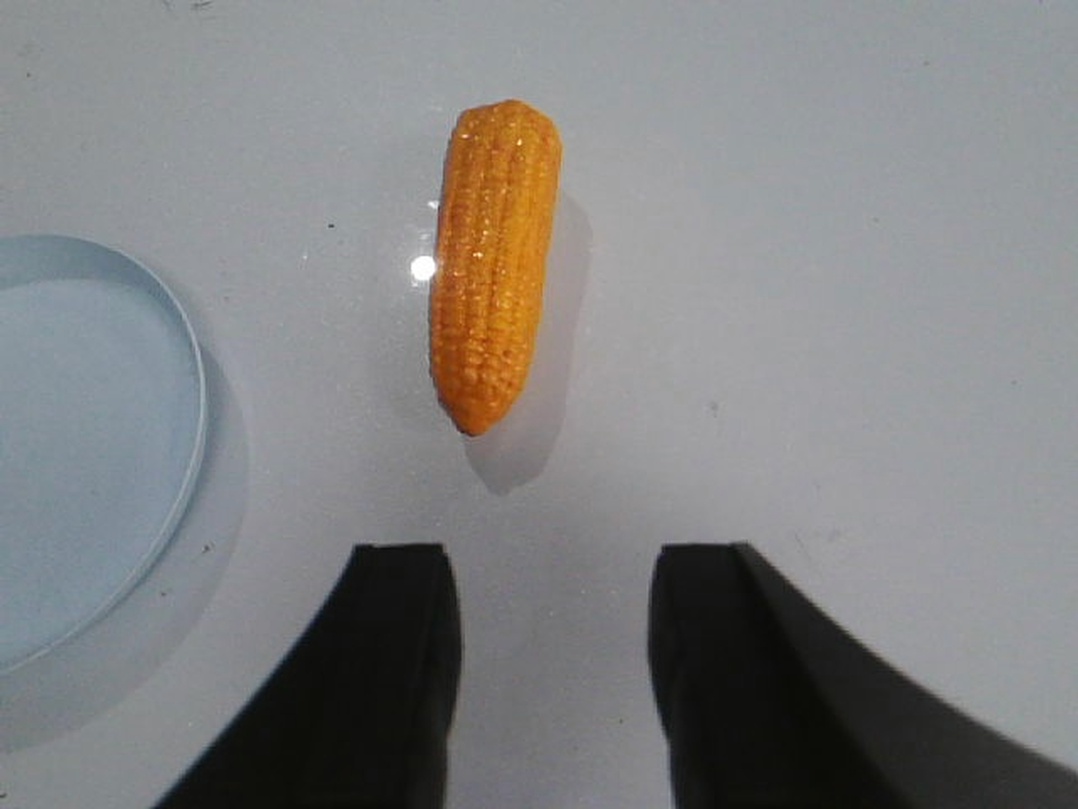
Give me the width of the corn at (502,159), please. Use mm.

40 millimetres

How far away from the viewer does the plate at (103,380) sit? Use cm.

34.9 centimetres

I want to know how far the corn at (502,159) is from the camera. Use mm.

318 millimetres

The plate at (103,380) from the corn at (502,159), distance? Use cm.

19.0 centimetres

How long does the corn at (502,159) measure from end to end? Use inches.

5.3 inches

